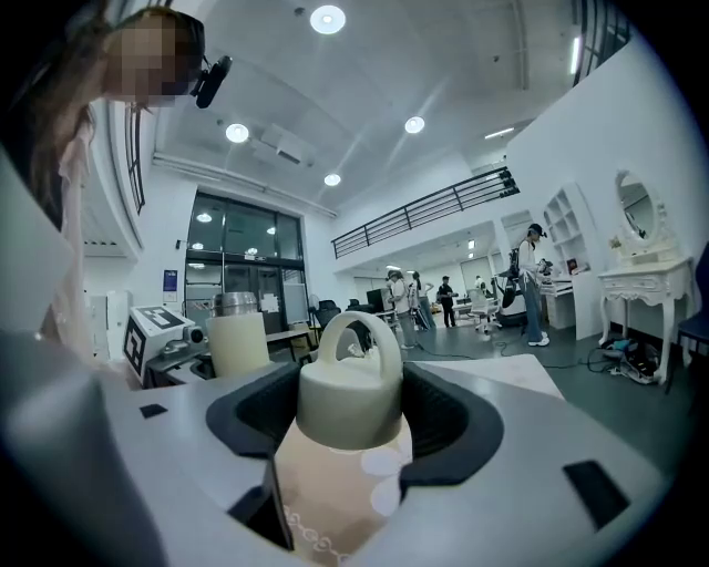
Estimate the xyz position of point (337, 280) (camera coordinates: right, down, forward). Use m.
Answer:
(-0.545, -0.040, 6.516)

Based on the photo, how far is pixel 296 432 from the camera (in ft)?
0.889

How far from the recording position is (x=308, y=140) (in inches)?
146.86

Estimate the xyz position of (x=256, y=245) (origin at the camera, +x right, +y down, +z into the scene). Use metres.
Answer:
(-2.895, -1.117, 4.665)

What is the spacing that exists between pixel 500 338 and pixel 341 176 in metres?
6.210

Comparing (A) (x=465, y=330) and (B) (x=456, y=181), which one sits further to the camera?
(B) (x=456, y=181)

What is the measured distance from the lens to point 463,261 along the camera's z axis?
6513mm

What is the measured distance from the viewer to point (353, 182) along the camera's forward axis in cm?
557.4

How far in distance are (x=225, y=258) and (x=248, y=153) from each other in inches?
116.95

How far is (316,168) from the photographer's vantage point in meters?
4.776

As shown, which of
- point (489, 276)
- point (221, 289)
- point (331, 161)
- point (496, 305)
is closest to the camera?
point (496, 305)

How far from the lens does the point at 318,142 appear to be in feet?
12.711

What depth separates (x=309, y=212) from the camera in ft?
20.049

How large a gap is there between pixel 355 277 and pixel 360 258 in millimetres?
1813

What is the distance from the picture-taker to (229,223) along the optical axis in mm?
4069

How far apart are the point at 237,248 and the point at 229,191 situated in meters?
1.719

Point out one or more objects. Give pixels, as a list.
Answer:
- bottle (238, 338)
- matching lid (352, 400)
